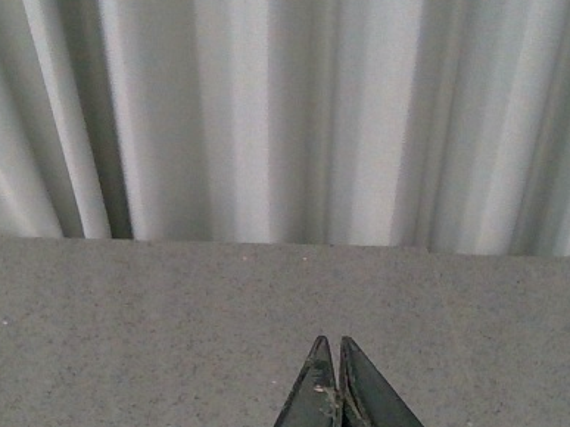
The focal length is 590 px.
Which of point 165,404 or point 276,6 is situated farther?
point 276,6

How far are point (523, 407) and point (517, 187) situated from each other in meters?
0.247

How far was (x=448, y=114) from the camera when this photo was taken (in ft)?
2.023

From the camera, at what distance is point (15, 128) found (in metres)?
0.594

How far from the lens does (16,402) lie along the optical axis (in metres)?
0.450

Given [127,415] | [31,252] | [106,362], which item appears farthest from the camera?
[31,252]

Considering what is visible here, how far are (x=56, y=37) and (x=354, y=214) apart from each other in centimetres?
35.3

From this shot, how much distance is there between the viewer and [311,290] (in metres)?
0.579

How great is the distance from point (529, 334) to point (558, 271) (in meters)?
0.118

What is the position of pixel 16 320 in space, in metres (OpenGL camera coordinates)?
(-0.249, -0.099, -0.534)

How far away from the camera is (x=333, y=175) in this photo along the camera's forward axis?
648 millimetres

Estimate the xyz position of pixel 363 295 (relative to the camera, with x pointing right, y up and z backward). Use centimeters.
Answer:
(7.6, -8.0, -57.5)

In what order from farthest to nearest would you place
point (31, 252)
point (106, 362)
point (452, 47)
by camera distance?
point (31, 252) → point (452, 47) → point (106, 362)

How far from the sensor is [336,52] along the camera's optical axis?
58.3 centimetres

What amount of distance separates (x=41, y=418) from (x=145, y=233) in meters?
0.264

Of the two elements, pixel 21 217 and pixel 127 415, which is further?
pixel 21 217

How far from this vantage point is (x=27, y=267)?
605 millimetres

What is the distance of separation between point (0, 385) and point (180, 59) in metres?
0.340

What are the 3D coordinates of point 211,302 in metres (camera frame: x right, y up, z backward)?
(-0.071, -0.085, -0.560)

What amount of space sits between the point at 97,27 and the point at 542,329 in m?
0.504

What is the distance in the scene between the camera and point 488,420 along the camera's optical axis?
0.442 meters

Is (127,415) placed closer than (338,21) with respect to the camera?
Yes

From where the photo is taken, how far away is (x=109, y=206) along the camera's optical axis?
67.2 cm
